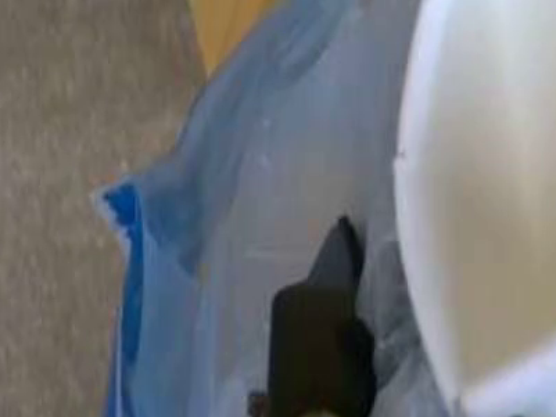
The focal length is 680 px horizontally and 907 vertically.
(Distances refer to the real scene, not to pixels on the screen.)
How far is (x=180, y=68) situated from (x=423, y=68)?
0.364 meters

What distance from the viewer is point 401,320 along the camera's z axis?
0.114m

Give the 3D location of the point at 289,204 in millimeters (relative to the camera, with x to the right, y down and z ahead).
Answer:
(3, -1, 153)

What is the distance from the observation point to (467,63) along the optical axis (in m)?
0.119

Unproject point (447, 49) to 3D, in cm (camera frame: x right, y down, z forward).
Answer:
(2.9, -2.1, 11.8)

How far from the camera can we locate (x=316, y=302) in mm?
120

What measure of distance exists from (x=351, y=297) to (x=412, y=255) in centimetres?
1.7

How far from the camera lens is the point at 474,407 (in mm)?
95

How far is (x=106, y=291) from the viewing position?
16.30 inches

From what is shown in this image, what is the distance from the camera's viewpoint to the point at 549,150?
11.8 cm

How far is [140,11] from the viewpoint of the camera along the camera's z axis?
1.531 feet

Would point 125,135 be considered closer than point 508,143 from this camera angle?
No

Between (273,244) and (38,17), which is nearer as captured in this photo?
(273,244)

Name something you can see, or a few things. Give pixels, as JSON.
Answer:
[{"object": "bag", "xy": [265, 176]}]

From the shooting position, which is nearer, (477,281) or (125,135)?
(477,281)

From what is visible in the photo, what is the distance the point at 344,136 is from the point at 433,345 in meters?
0.052

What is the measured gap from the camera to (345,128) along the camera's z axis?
145 mm

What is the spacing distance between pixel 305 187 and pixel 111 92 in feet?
1.056
